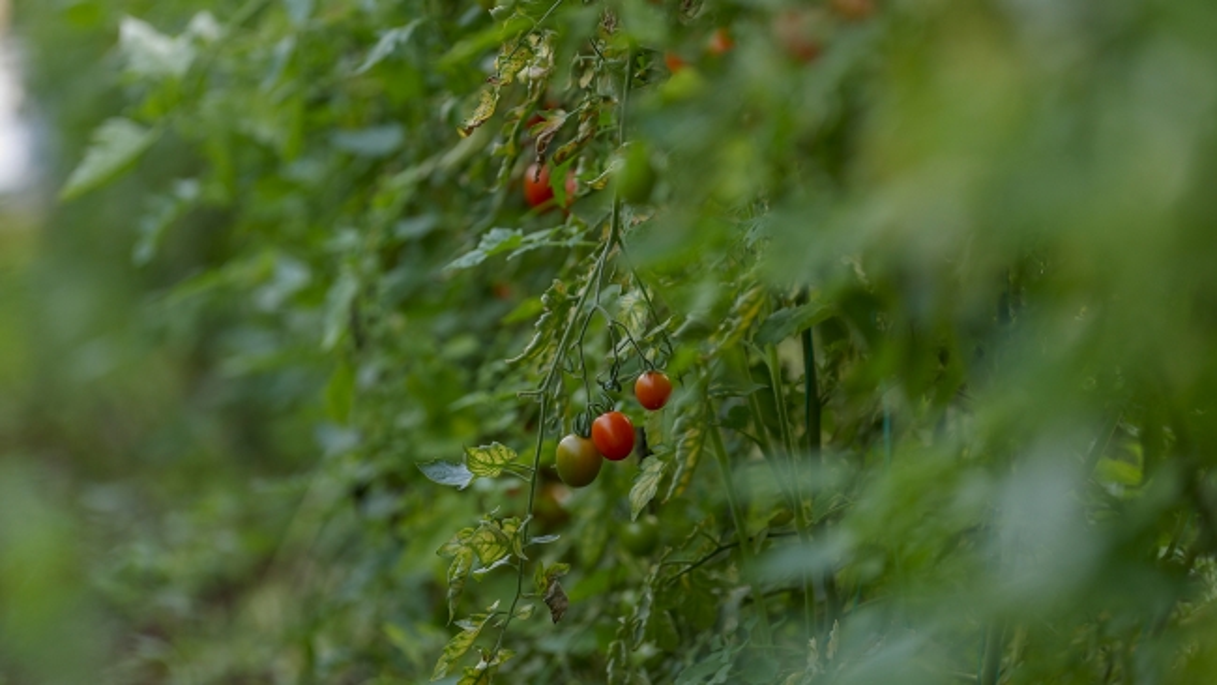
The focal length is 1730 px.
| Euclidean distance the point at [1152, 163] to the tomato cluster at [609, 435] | 14.3 inches |
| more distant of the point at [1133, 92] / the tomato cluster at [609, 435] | The tomato cluster at [609, 435] |
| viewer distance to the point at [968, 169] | 21.8 inches |
